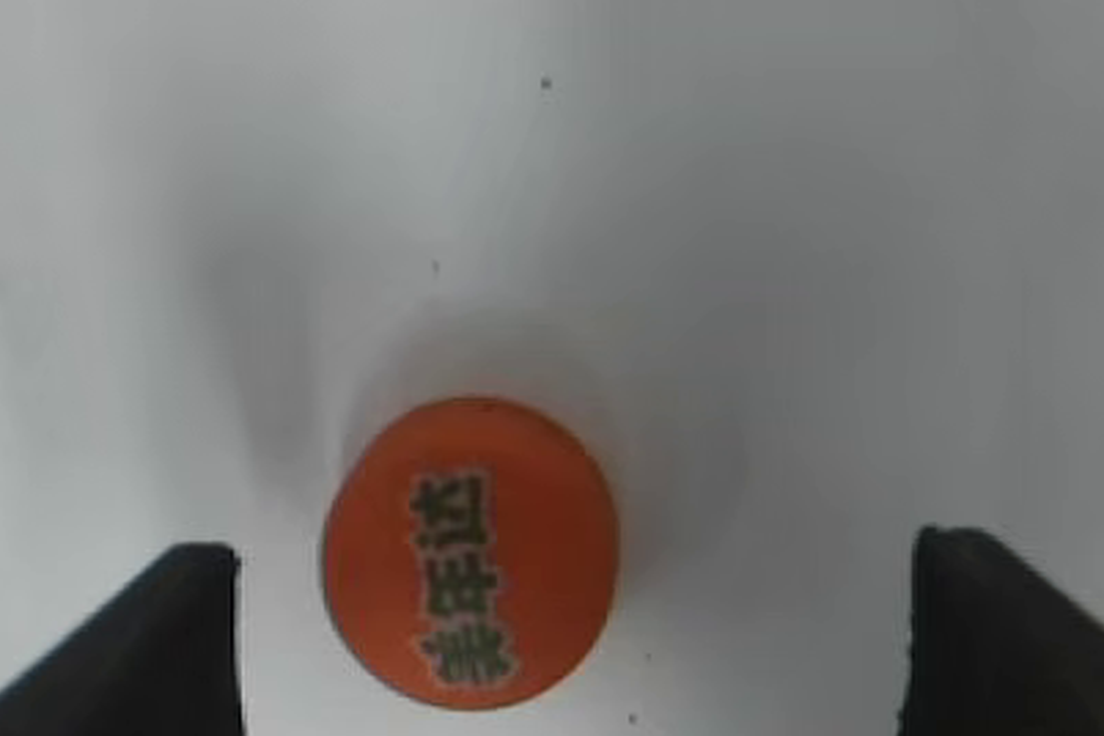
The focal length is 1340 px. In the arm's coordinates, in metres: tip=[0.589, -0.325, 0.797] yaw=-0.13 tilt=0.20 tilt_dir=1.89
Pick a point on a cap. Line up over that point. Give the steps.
Cap: at (470, 550)
Going straight down, the gripper lands at: (579, 633)
Error right in the image ≈ -0.009 m
Error up in the image ≈ 0.009 m
Image right, in the arm's axes = (cos(yaw), sin(yaw)) = (cos(-0.13), sin(-0.13)) = (0.992, -0.130)
Image up, in the arm's axes = (-sin(yaw), cos(yaw)) = (0.130, 0.992)
Move = error right × image right + error up × image up = -0.009 × (0.992, -0.130) + 0.009 × (0.130, 0.992) = (-0.008, 0.010) m
New position = tip + move = (0.589, -0.325) + (-0.008, 0.010) = (0.581, -0.315) m
Distance to move = √((-0.008)² + 0.010²) = 0.013 m
Lined up to begin with (within 0.02 m)? 0.013 < 0.02, so yes
